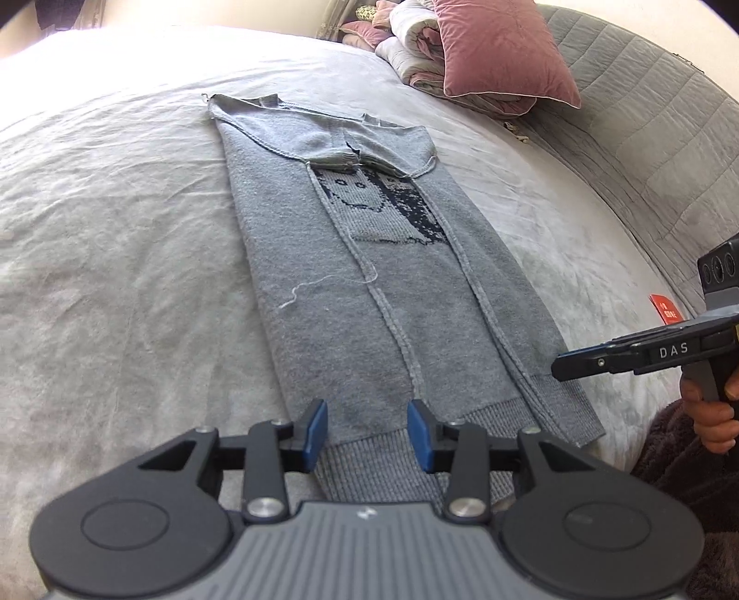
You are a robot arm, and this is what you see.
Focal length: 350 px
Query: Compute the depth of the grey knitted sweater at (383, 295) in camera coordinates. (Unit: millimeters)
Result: 234 millimeters
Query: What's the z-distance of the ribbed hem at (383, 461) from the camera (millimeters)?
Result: 165 millimeters
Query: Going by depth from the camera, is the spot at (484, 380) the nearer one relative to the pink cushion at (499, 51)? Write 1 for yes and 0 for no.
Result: 1
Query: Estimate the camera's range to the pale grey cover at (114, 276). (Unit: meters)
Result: 0.178 meters
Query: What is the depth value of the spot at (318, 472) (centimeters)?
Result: 15.2 centimeters
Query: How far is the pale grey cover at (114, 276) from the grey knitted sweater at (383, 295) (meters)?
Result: 0.183 meters
